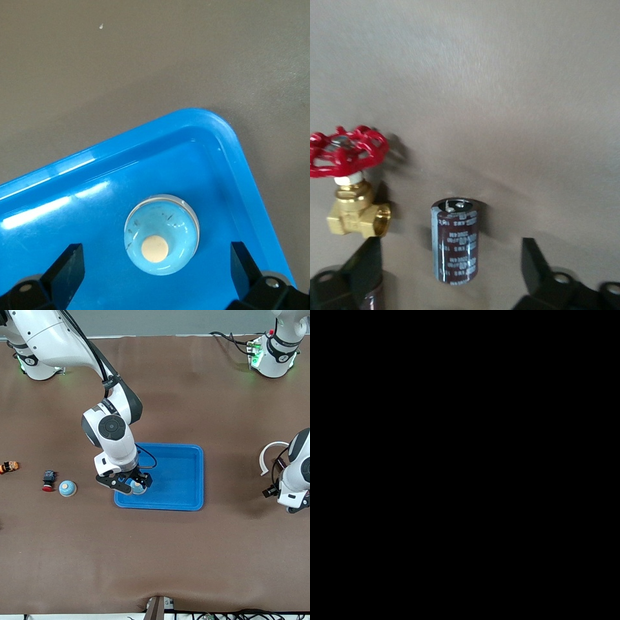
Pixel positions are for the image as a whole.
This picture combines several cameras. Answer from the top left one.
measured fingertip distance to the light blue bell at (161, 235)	0.020 meters
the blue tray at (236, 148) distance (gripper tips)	0.089 meters
